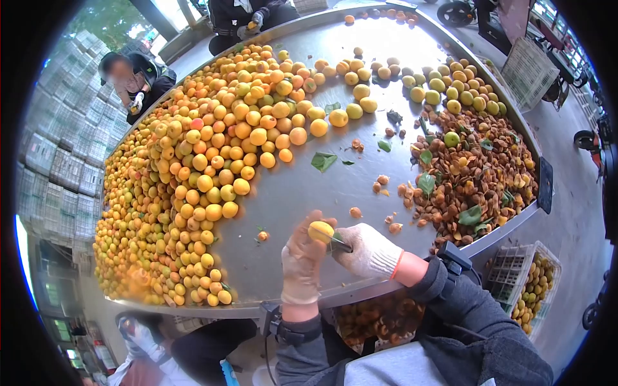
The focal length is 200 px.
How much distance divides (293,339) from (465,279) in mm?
309

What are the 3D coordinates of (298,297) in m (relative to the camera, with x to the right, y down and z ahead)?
(-0.029, 0.153, 0.268)

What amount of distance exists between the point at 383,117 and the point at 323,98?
18.4 centimetres

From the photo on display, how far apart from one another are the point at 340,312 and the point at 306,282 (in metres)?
0.456

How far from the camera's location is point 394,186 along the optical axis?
426 millimetres

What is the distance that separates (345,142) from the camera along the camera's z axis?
0.482 m

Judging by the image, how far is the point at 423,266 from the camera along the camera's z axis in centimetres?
26.1

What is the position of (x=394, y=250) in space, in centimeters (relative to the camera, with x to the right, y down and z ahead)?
(11.6, 8.4, 27.9)

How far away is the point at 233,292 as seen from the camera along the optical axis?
451 mm

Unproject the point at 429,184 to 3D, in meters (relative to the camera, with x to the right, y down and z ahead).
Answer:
(0.251, -0.023, 0.394)

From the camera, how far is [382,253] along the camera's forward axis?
0.870 ft

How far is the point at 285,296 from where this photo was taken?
27.8 cm

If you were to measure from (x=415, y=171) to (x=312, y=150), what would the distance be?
0.260 m

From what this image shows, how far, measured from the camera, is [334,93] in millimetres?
533

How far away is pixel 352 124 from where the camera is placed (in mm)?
492

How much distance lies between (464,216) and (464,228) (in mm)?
26

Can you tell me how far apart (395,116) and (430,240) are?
0.321 meters

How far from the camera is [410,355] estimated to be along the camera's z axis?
221 mm
